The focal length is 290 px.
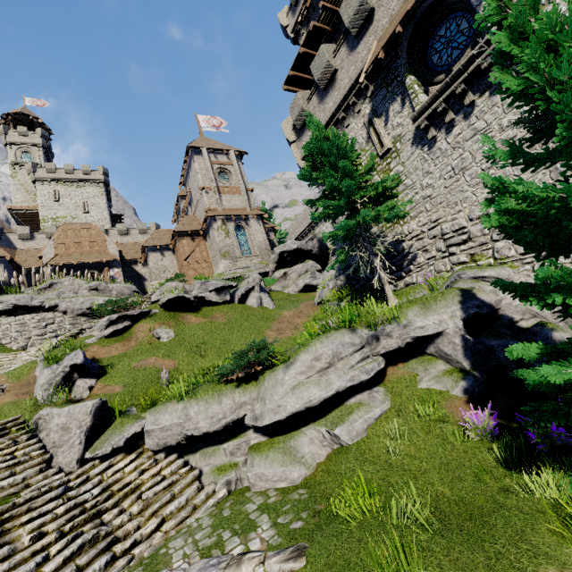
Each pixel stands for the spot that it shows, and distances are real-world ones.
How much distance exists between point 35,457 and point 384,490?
9.80 metres

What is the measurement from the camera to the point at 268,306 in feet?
66.4

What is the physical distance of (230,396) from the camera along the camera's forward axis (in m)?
8.11

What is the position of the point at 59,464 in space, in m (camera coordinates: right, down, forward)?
(-6.57, 5.17, 8.29)

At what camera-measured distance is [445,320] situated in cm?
746

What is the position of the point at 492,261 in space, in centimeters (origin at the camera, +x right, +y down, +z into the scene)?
(778, -93, 1080)

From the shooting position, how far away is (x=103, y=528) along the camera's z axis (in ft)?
20.5

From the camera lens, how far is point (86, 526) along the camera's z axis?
6172 millimetres

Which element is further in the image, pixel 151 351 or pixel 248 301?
pixel 248 301

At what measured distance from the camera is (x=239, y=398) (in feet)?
26.3

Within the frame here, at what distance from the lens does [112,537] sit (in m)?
5.97

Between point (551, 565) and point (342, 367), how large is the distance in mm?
4527

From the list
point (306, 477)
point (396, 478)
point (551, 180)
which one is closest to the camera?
point (396, 478)

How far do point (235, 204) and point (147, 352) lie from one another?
22521mm

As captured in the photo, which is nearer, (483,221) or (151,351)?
(483,221)

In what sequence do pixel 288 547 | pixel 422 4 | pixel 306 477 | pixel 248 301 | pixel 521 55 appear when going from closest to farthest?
pixel 521 55 < pixel 288 547 < pixel 306 477 < pixel 422 4 < pixel 248 301

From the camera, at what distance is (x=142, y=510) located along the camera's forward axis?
22.4 feet

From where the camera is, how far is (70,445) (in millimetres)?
8398

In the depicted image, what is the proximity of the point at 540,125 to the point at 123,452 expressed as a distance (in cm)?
1187

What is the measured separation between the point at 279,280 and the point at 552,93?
23315mm

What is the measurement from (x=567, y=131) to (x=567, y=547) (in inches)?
191

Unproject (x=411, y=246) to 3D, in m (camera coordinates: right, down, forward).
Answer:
(6.07, -1.92, 13.83)

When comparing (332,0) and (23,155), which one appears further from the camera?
(23,155)
